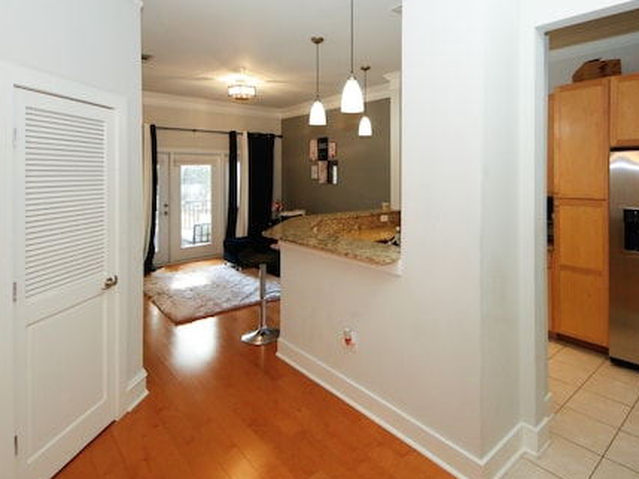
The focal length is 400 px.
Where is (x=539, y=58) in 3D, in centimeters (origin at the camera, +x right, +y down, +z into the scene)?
(117, -95, 202)

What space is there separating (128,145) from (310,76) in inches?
126

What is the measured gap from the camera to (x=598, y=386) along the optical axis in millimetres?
2791

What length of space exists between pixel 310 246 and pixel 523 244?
1.34 meters

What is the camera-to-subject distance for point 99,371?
2.45 m

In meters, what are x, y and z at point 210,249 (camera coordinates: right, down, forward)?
(-2.00, 0.18, 7.68)

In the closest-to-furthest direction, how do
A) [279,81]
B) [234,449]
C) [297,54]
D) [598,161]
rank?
1. [234,449]
2. [598,161]
3. [297,54]
4. [279,81]

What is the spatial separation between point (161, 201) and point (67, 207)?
5114 millimetres

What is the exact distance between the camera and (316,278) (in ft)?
9.84

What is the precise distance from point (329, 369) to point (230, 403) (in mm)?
712

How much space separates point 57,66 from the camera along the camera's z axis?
6.71 feet

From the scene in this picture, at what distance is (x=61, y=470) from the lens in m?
2.20

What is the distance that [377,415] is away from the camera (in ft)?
8.25

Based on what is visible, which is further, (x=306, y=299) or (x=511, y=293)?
(x=306, y=299)

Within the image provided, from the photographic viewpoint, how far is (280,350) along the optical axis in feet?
11.4

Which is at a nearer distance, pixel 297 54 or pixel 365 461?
pixel 365 461

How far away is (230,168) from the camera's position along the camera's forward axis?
7406 millimetres

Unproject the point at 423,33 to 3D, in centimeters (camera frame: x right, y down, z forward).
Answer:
(54, -106, 202)

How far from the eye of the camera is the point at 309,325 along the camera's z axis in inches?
123

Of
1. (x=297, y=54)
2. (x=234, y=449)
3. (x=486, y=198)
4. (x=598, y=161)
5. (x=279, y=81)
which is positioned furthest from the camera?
(x=279, y=81)

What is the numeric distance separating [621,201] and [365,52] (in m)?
2.77

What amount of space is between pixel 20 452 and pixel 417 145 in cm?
240

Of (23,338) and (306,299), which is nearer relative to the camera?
(23,338)
